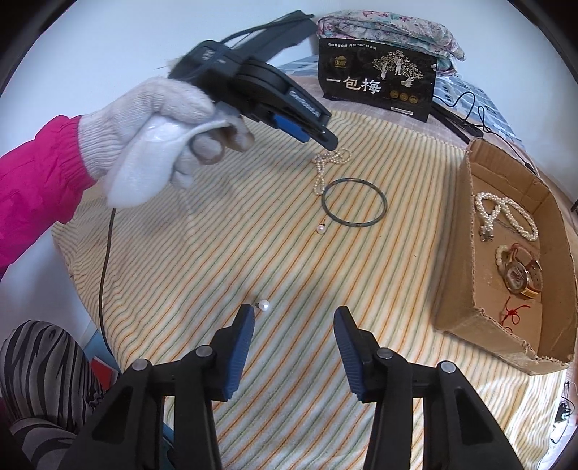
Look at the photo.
### For this photo, is the surface at (428, 170) or the surface at (169, 333) closer to the camera?
The surface at (169, 333).

### What's the depth to the surface at (212, 81)? In centimeters, please.
Approximately 11.2 cm.

### please estimate depth for the surface at (192, 94)
In centimeters, please.
Approximately 11.1 cm.

### Could you estimate how far the surface at (246, 292) is from the camera? In centimeters, please.
Approximately 18.6 cm.

